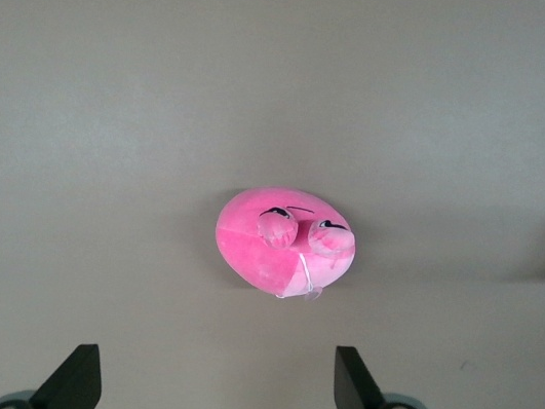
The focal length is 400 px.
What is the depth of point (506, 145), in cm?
60.3
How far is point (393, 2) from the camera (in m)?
0.573
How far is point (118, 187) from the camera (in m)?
0.607
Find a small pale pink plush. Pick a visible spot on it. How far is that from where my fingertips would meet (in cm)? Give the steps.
Where the fingertips would meet: at (217, 369), depth ≈ 16.4 cm
Small pale pink plush: at (287, 243), depth ≈ 43.2 cm
Ahead = object depth − fingertip depth = 43.2 − 16.4 = 26.8 cm
Right of the fingertips ≈ 6.0 cm
Down from the fingertips ≈ -3.6 cm
Distance = √(ahead² + right² + down²) = √(26.8² + 6.0² + (-3.6)²) = 27.7 cm
